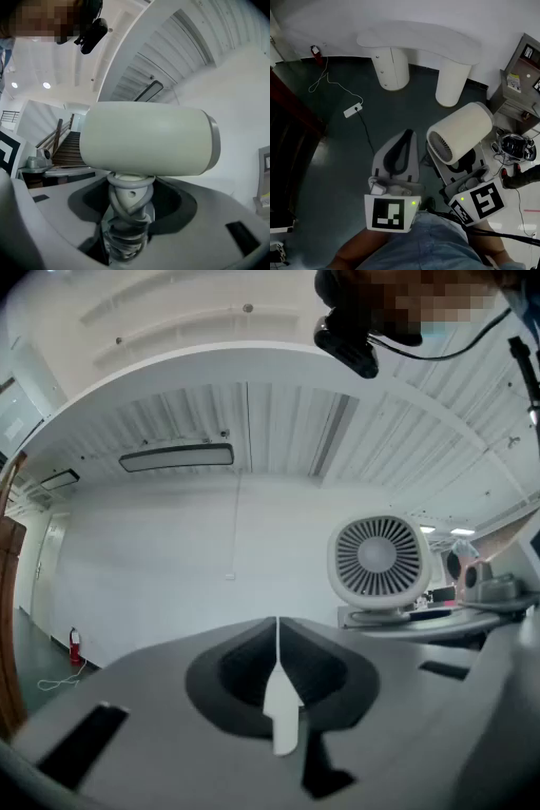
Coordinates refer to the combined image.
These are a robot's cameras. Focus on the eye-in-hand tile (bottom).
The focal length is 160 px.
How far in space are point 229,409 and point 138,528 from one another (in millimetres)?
1612

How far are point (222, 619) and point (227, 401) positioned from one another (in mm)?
1892

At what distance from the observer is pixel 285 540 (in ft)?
5.216

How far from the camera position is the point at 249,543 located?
1.569 meters

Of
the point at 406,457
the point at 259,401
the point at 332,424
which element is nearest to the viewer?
the point at 259,401

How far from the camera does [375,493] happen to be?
1893 mm

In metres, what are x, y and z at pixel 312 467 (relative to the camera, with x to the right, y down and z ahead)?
(0.517, -0.892, 1.811)

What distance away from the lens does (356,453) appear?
1.561 meters

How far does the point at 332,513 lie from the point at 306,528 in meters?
0.389

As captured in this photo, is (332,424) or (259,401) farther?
(332,424)

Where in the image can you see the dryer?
[378,561]

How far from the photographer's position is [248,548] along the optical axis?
155.1cm

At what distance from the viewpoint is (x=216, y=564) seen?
4.863ft

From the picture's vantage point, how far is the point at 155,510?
168.2 centimetres

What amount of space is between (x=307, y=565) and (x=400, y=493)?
2.161 meters

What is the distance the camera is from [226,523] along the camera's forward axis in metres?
1.641

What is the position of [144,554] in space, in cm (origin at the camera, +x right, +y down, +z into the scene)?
(-137.1, 15.3, 149.2)

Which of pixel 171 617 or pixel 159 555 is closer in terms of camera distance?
pixel 171 617
